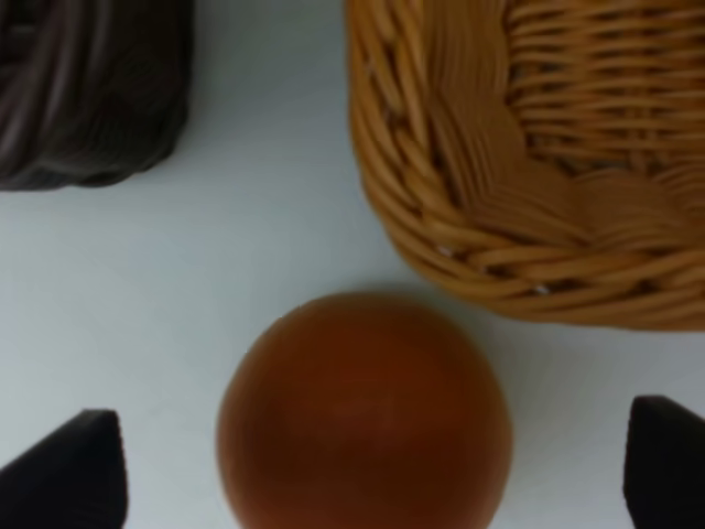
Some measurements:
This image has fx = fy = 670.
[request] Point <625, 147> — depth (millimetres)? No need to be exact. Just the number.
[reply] 171
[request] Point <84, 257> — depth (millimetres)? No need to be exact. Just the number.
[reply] 203
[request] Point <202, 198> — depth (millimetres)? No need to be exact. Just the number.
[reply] 201
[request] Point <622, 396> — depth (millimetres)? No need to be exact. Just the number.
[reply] 186
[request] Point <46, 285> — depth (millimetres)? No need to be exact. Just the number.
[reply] 204
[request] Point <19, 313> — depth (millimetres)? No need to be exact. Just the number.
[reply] 204
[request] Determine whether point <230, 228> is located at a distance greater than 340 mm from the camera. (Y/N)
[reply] N.
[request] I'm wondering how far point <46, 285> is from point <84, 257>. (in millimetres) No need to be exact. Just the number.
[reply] 14
